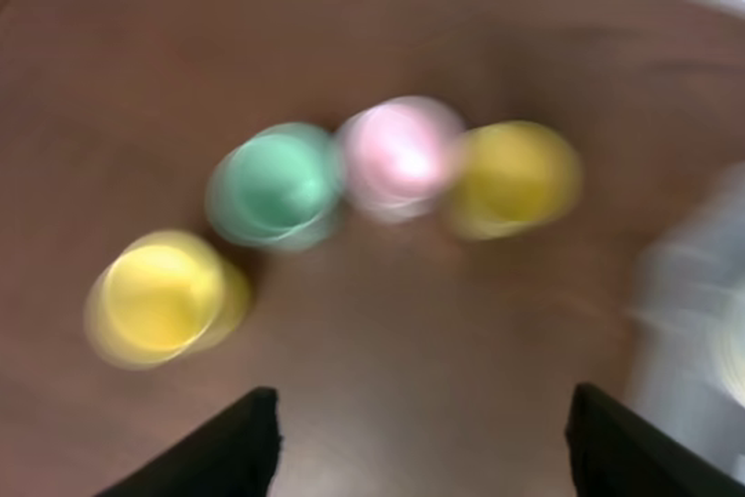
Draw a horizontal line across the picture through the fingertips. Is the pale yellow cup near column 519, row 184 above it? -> yes
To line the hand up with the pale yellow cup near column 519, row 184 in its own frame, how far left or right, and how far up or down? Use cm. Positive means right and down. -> (7.3, 2.4)
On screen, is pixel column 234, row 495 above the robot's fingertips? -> no
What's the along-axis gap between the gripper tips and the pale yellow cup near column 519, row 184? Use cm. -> 22.8
